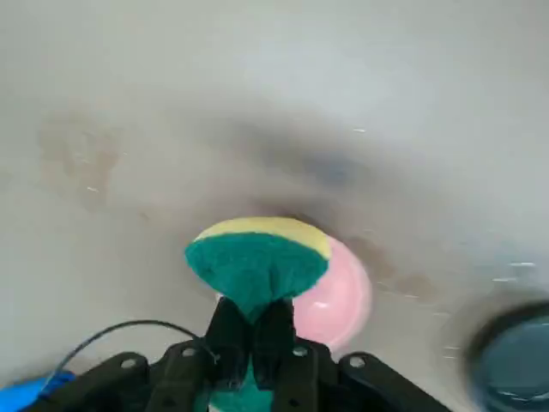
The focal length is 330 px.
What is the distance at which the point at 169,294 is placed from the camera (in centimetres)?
38.5

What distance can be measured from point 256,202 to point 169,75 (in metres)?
0.147

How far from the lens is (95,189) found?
35.5 cm

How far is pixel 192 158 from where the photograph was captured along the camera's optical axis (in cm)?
33.3

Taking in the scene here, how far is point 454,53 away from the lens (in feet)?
0.926

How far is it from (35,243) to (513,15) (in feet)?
1.731

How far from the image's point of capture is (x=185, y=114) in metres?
0.321

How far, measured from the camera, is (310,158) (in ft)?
1.054

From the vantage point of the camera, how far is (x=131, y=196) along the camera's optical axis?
35.3 centimetres

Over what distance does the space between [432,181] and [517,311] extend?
172mm

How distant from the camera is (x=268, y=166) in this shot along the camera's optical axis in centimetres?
32.8

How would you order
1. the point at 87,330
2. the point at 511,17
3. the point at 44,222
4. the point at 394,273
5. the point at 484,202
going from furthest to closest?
the point at 87,330 → the point at 44,222 → the point at 394,273 → the point at 484,202 → the point at 511,17

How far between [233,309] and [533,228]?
324 mm

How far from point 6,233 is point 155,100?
248 mm

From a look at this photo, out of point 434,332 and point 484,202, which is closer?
point 484,202

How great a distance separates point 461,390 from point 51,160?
526 millimetres

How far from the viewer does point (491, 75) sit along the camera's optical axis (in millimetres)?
284

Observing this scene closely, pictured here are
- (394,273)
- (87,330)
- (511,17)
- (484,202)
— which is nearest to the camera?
(511,17)

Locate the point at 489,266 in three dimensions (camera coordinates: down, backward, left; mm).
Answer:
(58, -334, -215)

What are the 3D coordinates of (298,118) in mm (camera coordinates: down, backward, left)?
(-86, -312, -20)

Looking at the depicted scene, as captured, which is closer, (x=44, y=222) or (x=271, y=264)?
(x=271, y=264)

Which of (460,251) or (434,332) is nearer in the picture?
(460,251)

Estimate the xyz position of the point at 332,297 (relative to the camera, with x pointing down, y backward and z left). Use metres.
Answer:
(0.091, -0.344, -0.057)
